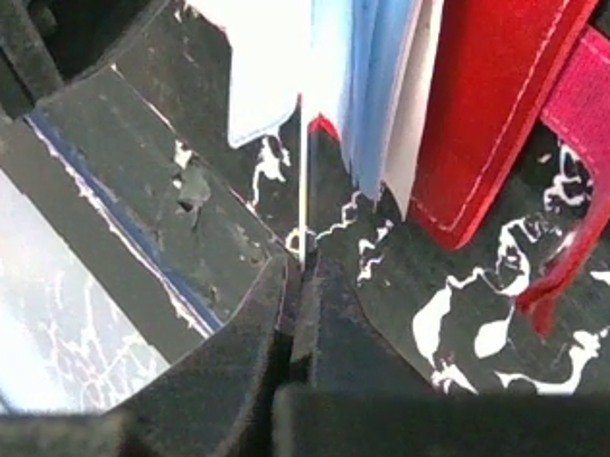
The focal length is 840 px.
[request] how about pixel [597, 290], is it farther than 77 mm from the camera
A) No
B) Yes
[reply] B
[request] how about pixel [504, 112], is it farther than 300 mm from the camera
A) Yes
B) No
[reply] B
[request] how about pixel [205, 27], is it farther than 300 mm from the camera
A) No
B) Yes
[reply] A
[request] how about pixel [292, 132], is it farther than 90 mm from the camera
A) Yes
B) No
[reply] A
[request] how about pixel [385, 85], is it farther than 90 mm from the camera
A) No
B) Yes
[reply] B
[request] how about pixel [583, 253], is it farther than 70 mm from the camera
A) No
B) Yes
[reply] B
